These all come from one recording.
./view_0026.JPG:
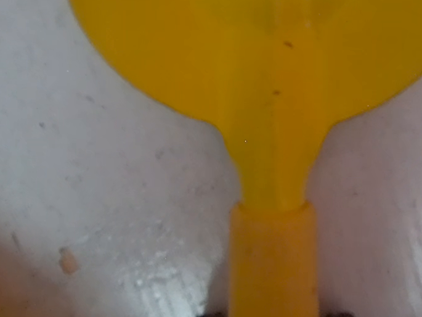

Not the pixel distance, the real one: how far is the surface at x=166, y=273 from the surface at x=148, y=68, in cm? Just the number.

4.7

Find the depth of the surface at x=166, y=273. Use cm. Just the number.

10.1

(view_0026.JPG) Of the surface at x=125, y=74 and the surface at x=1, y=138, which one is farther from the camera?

surface at x=1, y=138

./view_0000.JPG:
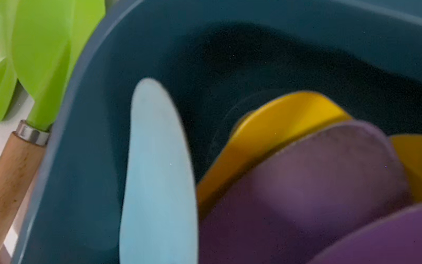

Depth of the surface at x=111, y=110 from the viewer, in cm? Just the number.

12.2

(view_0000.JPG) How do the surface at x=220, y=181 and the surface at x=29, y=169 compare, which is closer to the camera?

surface at x=220, y=181

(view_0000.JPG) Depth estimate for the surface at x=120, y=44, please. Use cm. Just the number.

10.8

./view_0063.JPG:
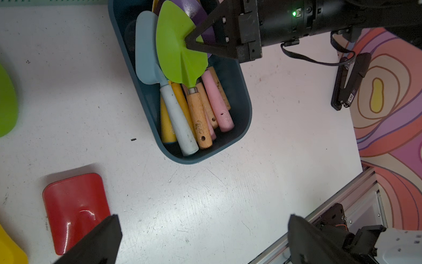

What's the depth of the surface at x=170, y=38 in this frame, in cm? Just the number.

24.0

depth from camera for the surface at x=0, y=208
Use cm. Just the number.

20.3

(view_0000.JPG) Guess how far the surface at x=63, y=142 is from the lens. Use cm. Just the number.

11.7

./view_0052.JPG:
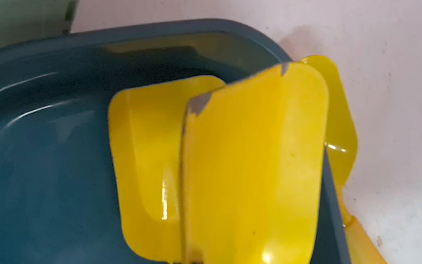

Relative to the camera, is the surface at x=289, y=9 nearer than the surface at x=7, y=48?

No

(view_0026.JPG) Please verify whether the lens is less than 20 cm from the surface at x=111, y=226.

Yes

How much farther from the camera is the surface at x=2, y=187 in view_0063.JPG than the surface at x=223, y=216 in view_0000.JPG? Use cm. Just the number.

9.9

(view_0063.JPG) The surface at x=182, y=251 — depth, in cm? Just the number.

30.4

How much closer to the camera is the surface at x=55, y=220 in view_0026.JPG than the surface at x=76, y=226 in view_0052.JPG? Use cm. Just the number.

8.4

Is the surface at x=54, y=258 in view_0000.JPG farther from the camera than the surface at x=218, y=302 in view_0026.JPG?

Yes

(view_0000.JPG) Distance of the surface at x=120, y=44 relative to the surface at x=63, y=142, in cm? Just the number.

3.6

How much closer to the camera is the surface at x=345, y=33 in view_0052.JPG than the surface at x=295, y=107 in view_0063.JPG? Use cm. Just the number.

17.2

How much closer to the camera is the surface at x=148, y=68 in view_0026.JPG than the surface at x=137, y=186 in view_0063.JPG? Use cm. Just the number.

19.7

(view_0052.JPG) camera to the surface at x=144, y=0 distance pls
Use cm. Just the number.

20.5

